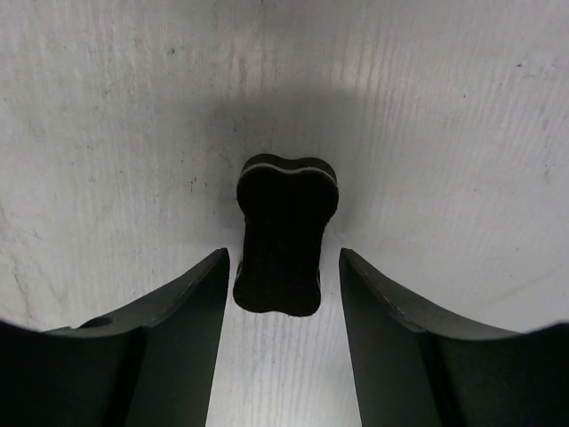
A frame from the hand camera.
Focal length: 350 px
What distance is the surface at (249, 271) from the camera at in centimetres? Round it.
Close to 15 centimetres.
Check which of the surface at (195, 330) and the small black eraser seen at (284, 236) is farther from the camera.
The small black eraser seen at (284, 236) is farther.
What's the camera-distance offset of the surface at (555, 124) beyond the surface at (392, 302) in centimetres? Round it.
Something like 5 centimetres.
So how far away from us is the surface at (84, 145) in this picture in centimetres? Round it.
The camera is 15 centimetres from the surface at (84, 145).
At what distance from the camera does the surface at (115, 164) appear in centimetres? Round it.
It's roughly 15 centimetres from the lens.
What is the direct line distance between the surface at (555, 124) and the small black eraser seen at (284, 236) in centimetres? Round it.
~12 centimetres
